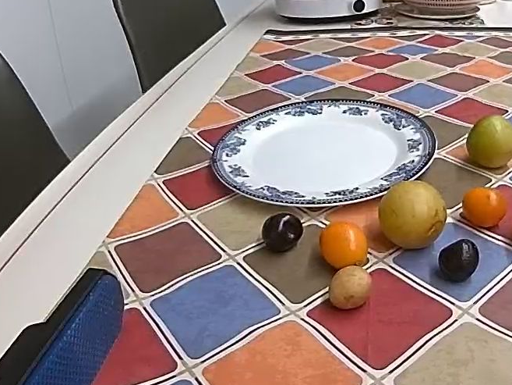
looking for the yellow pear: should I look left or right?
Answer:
Right.
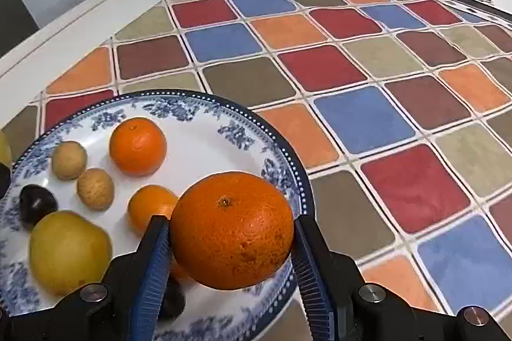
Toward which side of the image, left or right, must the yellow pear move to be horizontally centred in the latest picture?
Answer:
Right.
